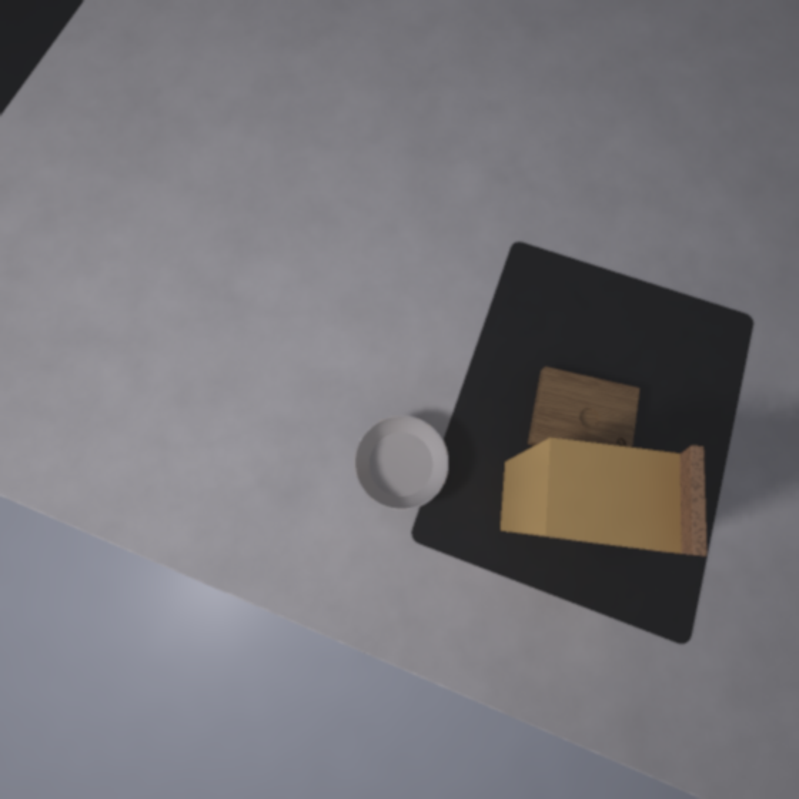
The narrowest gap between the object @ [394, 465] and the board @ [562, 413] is 8.1 centimeters.
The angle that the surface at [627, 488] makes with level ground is 0°.
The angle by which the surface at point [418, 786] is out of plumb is 90°.
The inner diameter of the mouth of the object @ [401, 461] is 8.2 centimeters.
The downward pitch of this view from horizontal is 76°.
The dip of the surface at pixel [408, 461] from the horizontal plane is 0°.
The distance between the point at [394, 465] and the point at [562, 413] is 16.5 centimeters.
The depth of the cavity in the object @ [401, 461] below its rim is 1.8 centimeters.
